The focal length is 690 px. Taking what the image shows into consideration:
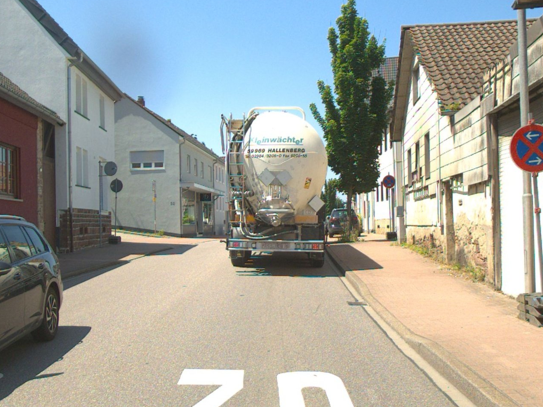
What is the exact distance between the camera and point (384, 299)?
38.6 feet

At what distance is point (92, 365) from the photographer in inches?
270

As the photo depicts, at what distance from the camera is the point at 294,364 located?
708 cm

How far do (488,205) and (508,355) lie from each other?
262 inches

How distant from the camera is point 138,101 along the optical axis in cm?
5384

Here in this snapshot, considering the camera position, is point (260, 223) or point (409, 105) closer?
point (260, 223)

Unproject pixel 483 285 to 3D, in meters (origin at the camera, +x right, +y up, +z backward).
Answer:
(3.92, -1.45, -12.93)

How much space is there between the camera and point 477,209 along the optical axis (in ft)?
45.9

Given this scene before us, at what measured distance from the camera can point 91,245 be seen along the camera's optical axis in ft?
95.2

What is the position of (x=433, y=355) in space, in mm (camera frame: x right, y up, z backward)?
(1694, -1520, -7307)

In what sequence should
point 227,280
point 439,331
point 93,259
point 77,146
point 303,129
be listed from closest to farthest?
1. point 439,331
2. point 227,280
3. point 303,129
4. point 93,259
5. point 77,146

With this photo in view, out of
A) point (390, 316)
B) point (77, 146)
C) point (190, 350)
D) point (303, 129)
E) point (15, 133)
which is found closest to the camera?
point (190, 350)

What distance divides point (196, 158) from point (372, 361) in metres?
48.1

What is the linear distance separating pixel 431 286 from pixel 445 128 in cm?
499

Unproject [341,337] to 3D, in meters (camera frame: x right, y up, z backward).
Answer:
(0.85, -1.55, -8.39)

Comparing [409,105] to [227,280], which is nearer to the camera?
[227,280]

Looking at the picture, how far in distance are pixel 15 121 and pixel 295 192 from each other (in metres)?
9.04

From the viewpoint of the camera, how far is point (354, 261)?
62.3ft

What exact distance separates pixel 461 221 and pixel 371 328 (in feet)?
22.8

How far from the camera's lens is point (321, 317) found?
995 centimetres

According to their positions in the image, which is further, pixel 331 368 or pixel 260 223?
pixel 260 223

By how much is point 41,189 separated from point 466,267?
13.9 meters

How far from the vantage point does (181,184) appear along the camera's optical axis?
47.8 metres
